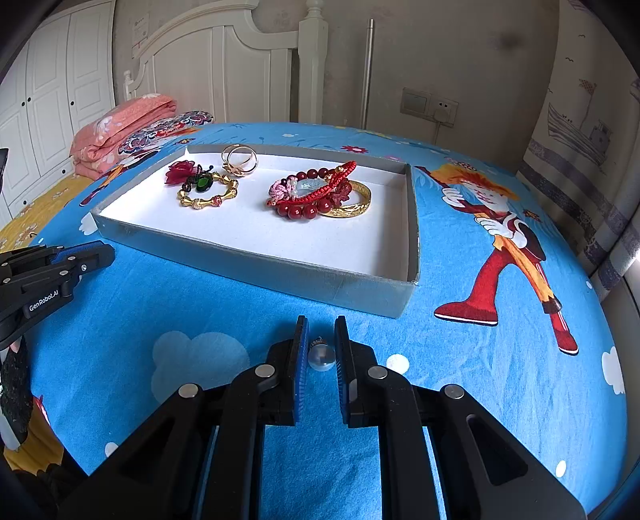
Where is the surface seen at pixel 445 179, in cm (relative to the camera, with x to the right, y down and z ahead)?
(17.1, -11.8, 29.8)

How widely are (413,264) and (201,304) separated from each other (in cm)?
12.9

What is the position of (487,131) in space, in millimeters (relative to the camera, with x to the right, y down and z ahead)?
(498, -400, 541)

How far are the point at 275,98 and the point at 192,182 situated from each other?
72.1cm

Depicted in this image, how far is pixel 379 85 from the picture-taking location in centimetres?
60.7

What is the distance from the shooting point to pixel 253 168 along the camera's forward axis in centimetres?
25.7

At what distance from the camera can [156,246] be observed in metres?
0.155

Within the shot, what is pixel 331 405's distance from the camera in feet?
0.338

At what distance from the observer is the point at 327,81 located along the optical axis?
0.663 meters

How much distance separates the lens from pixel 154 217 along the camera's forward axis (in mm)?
203

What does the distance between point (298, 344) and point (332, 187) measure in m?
0.136

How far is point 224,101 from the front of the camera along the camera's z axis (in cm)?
81.5

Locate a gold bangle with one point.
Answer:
(355, 208)

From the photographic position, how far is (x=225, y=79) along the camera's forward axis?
73.9 centimetres

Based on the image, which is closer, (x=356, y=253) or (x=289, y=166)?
(x=356, y=253)

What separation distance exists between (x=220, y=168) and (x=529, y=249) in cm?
37.2

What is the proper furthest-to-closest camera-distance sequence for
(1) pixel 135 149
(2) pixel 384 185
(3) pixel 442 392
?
(1) pixel 135 149
(2) pixel 384 185
(3) pixel 442 392

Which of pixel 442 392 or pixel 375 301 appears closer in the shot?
pixel 442 392
